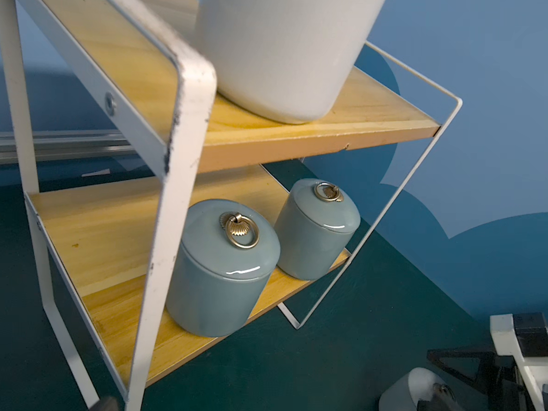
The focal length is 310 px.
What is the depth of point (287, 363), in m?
0.431
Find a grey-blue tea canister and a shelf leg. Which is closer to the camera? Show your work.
Grey-blue tea canister: at (319, 218), depth ~ 27.6 cm
Shelf leg: at (298, 324), depth ~ 48.0 cm
Depths: 27.6 < 48.0
Closer to the camera: grey-blue tea canister
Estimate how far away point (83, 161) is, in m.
0.519
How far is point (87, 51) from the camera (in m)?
0.117
